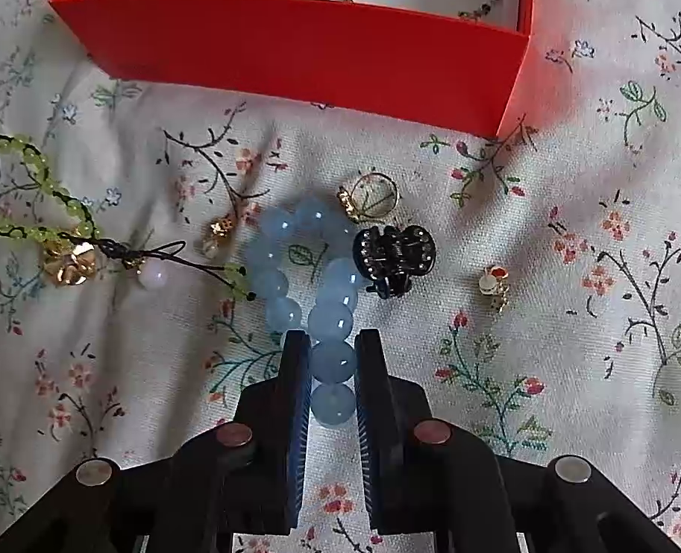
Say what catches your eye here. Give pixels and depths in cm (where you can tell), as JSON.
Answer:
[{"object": "gold ring", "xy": [370, 194]}, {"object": "small earring", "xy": [495, 282], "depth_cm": 14.2}, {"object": "blue bead bracelet", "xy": [273, 281]}, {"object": "light green beaded bracelet", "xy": [71, 205]}]

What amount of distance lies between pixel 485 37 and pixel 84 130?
172 mm

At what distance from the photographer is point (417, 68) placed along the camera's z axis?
0.129m

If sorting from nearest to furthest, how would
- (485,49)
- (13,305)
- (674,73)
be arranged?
(485,49) → (674,73) → (13,305)

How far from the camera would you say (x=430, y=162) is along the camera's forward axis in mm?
157

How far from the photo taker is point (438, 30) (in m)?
0.110

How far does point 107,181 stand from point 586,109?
19.5 centimetres

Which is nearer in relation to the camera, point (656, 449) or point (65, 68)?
point (656, 449)

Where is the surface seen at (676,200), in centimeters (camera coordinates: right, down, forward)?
(12.5, -2.5, 13.5)

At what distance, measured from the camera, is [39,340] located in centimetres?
16.3

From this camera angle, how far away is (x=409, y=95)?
0.472ft

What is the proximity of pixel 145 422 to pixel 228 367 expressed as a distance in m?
0.039

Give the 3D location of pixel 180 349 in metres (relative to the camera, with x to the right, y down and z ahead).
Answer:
(-0.056, 0.027, 0.154)

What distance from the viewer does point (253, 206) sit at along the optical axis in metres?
0.161

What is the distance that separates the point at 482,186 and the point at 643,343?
0.080m

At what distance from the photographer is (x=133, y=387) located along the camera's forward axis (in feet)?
0.499

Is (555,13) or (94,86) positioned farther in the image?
(94,86)

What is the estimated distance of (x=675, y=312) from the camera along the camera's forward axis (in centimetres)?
13.0
